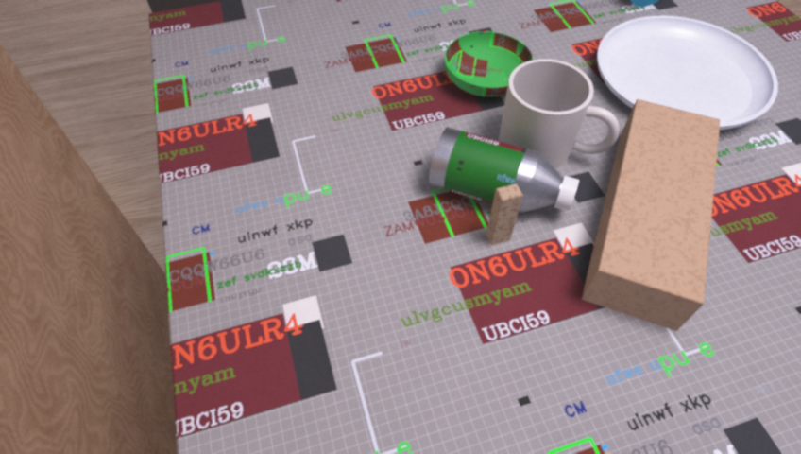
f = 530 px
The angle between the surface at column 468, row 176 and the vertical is 27 deg.
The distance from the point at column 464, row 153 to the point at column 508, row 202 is 70 millimetres.
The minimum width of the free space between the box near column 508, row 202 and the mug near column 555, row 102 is 78 millimetres.
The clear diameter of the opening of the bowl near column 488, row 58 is 97 millimetres.
